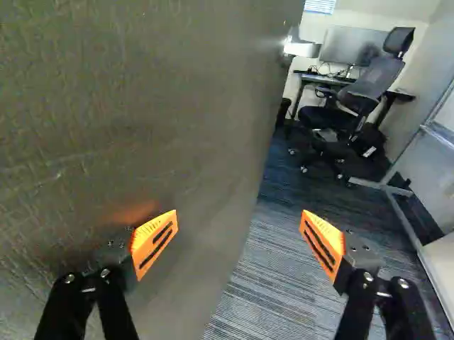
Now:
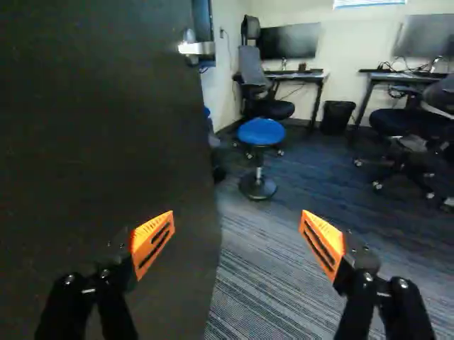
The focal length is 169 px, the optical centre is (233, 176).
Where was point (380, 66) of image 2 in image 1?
[309, 69]
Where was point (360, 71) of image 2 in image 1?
[294, 71]
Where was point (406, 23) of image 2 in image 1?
[331, 33]
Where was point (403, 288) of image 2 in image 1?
on the gripper
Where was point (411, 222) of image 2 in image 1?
[324, 196]
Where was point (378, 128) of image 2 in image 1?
[304, 122]
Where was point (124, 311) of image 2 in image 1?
on the gripper
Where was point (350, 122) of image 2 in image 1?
[287, 117]
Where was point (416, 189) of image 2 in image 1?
[330, 171]
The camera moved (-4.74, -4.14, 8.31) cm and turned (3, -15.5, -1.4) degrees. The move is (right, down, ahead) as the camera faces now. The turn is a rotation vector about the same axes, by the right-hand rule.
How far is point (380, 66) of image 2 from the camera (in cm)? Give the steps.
Same point in image 1: (309, 69)
Lens distortion: small
With the camera's turn undone = (309, 69) rotated by (-3, 15.5, 1.4) degrees = (372, 66)
Shift in x = 372 - 380 = -8 px, too small to triangulate
Depth ≈ 196.6 cm
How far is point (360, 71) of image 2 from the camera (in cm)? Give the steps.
Same point in image 1: (294, 71)
Lens distortion: small
With the camera's turn undone = (294, 71) rotated by (-3, 15.5, 1.4) degrees = (353, 71)
Shift in x = 353 - 360 = -7 px, too small to triangulate
Depth ≈ 202.1 cm
